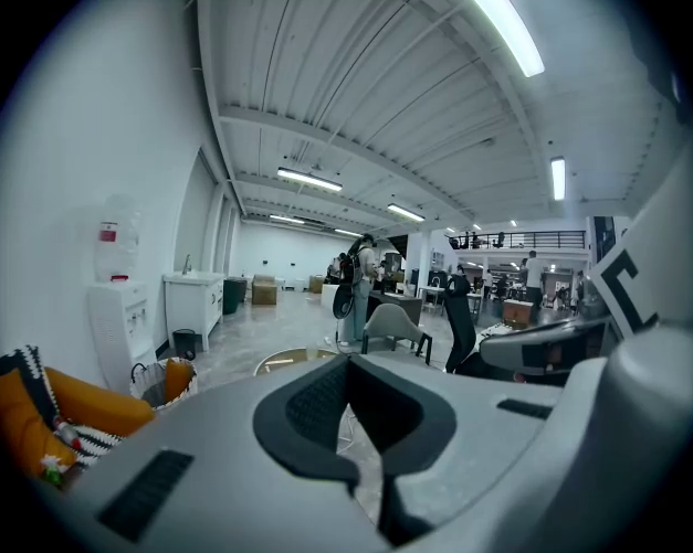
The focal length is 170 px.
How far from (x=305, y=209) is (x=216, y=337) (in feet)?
14.267

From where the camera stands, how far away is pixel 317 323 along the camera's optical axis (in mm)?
3001

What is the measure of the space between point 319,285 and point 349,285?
3.450 metres

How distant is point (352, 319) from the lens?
2.321 m

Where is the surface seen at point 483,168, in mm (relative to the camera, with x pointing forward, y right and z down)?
(1962, 2223, -1754)

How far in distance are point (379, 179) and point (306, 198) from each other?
2147 mm

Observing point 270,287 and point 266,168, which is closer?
point 266,168

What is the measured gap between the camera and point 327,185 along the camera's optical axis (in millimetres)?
2783

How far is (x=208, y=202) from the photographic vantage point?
2527 millimetres

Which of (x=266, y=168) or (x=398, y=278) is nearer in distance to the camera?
(x=266, y=168)

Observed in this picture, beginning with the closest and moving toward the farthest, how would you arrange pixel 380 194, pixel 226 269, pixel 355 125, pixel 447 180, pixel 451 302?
pixel 451 302, pixel 355 125, pixel 447 180, pixel 380 194, pixel 226 269

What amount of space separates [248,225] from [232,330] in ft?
12.411

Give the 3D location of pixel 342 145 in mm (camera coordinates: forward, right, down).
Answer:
(1925, -61, -1794)

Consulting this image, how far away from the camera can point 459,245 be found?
4827 millimetres

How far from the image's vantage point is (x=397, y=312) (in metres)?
1.392

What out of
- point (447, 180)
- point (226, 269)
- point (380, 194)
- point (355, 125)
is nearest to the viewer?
point (355, 125)

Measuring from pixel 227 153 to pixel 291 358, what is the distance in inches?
121.53

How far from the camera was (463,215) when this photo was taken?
3.599 metres

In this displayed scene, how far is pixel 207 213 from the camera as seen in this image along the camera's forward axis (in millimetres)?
2591

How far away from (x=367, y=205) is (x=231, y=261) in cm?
429.8

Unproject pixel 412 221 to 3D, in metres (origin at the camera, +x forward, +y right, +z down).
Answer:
(4.902, 2.084, -1.739)

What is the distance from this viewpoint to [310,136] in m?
1.711
